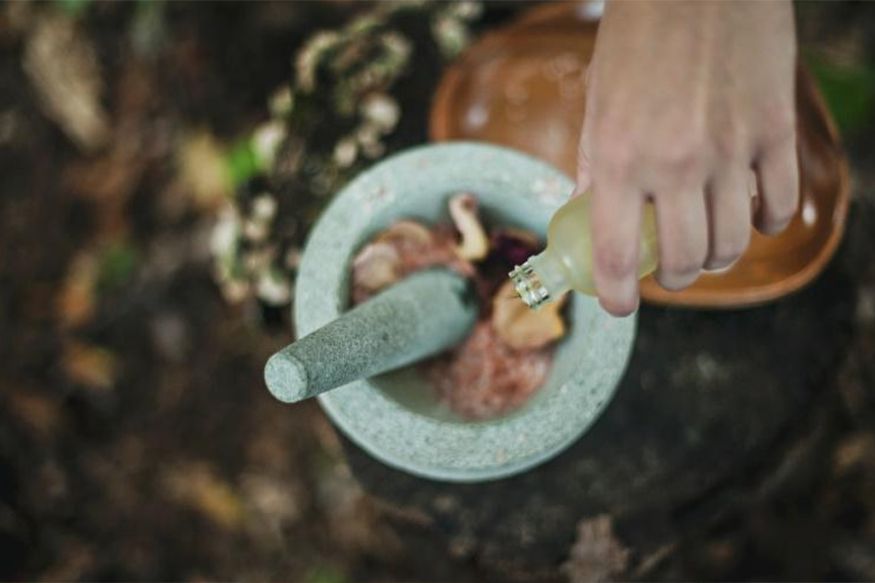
### I'd like the distance from the camera to the stone mortar at (408,396). Give it in cm.
53.4

### Quick check: width of the stone mortar at (408,396)? Give it in cm.
13.5

### Verify: width of the glass bottle at (573,257) > 7 cm? Answer yes or no.
No.

### Tell me the width of the stone pestle at (377,336) in the real world. Give it in cm.
2.7

